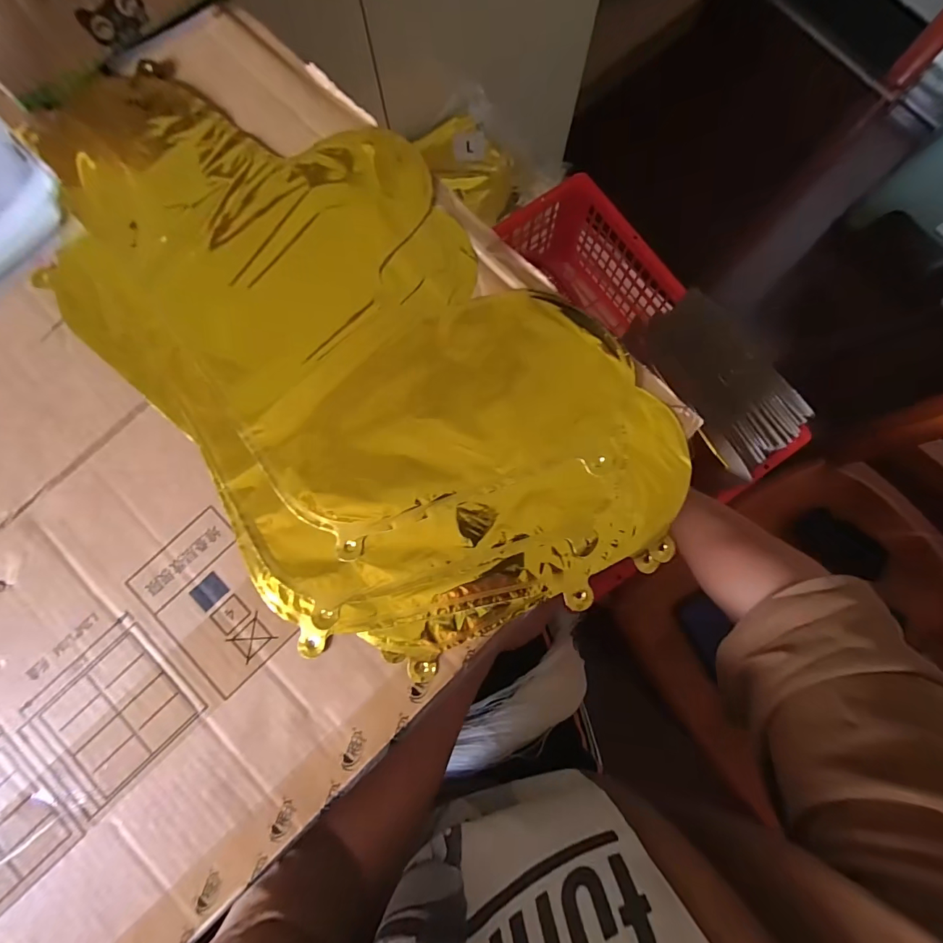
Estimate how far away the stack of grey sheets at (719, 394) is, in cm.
48.9
